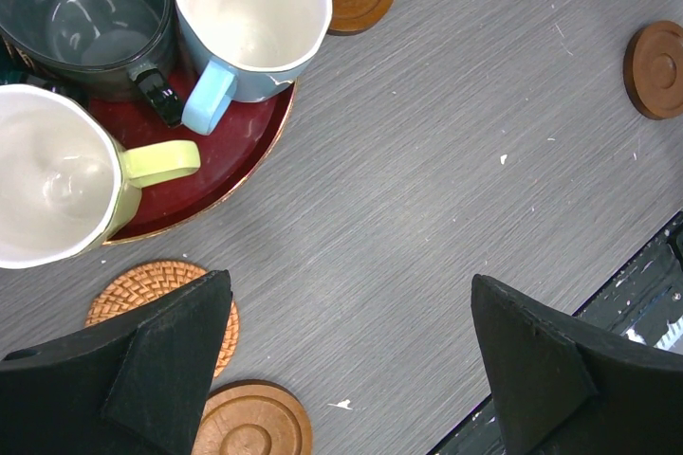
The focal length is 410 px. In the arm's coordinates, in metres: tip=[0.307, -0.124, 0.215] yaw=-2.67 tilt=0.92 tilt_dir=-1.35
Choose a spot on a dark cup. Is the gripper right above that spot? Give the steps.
Dark cup: at (101, 42)
Where the gripper would land: (276, 252)
Gap right in the picture ≈ -0.125 m
Gap up in the picture ≈ 0.150 m
Picture right, in the arm's axes = (cos(yaw), sin(yaw)) = (cos(-2.67), sin(-2.67)) = (-0.891, -0.454)
Picture up, in the arm's axes = (-sin(yaw), cos(yaw)) = (0.454, -0.891)
Move = gap right × picture right + gap up × picture up = -0.125 × (-0.891, -0.454) + 0.150 × (0.454, -0.891) = (0.179, -0.077) m
Goal = tip + move = (0.307, -0.124) + (0.179, -0.077) = (0.486, -0.201) m
Distance to move = √(0.179² + (-0.077)²) = 0.195 m
Lined up (within 0.02 m)? 0.195 ≥ 0.02, so no
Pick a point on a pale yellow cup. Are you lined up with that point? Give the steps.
Pale yellow cup: at (50, 180)
Where the gripper would land: (276, 252)
Gap right in the picture ≈ -0.153 m
Gap up in the picture ≈ 0.051 m
Picture right, in the arm's axes = (cos(yaw), sin(yaw)) = (cos(-2.67), sin(-2.67)) = (-0.891, -0.454)
Picture up, in the arm's axes = (-sin(yaw), cos(yaw)) = (0.454, -0.891)
Move = gap right × picture right + gap up × picture up = -0.153 × (-0.891, -0.454) + 0.051 × (0.454, -0.891) = (0.159, 0.024) m
Goal = tip + move = (0.307, -0.124) + (0.159, 0.024) = (0.466, -0.100) m
Distance to move = √(0.159² + 0.024²) = 0.161 m
Lined up (within 0.02 m)? 0.161 ≥ 0.02, so no
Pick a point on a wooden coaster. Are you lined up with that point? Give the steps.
Wooden coaster: at (159, 277)
Where the gripper would land: (276, 252)
Gap right in the picture ≈ -0.087 m
Gap up in the picture ≈ -0.017 m
Picture right, in the arm's axes = (cos(yaw), sin(yaw)) = (cos(-2.67), sin(-2.67)) = (-0.891, -0.454)
Picture up, in the arm's axes = (-sin(yaw), cos(yaw)) = (0.454, -0.891)
Move = gap right × picture right + gap up × picture up = -0.087 × (-0.891, -0.454) + (-0.017) × (0.454, -0.891) = (0.070, 0.055) m
Goal = tip + move = (0.307, -0.124) + (0.070, 0.055) = (0.377, -0.069) m
Distance to move = √(0.070² + 0.055²) = 0.089 m
Lined up (within 0.02 m)? 0.089 ≥ 0.02, so no
